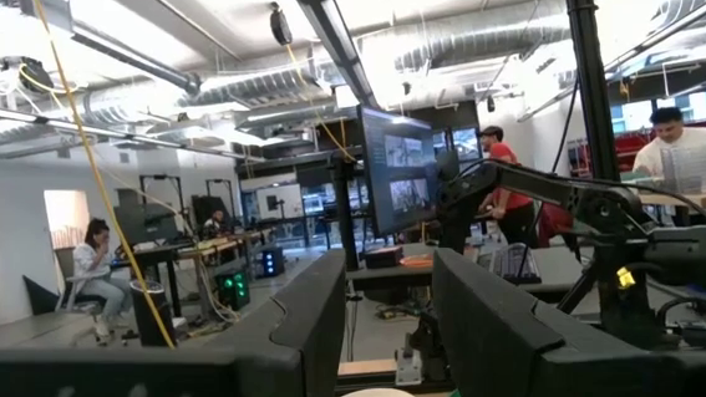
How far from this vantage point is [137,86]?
4396mm

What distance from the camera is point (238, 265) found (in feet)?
16.199

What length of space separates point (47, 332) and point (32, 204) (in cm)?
191.8

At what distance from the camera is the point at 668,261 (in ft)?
1.650

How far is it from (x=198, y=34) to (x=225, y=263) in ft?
8.557

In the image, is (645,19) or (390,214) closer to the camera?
(390,214)

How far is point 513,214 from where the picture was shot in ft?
10.676

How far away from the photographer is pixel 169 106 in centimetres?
440.8

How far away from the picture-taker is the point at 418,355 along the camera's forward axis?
0.847 meters

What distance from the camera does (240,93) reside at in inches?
176.91

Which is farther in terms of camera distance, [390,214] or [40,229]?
[40,229]

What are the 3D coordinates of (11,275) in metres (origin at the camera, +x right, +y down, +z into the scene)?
(-4.322, 0.979, 5.081)

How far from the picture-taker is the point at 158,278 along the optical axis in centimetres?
406.2

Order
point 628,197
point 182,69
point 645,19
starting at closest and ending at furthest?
point 628,197 < point 645,19 < point 182,69

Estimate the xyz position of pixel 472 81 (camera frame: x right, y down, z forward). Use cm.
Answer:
(157.6, -154.3, 530.9)

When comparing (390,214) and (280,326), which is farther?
(390,214)

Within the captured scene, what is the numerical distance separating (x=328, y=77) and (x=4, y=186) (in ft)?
14.540

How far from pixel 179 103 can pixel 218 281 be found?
204.2 cm

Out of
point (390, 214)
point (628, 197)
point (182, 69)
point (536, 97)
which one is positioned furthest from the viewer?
point (536, 97)

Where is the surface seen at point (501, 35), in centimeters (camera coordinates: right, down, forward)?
(141.9, -156.3, 384.5)

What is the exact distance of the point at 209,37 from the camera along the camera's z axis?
3.832 m

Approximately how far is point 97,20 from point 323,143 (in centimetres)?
314.3

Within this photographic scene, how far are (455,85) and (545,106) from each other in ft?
3.962
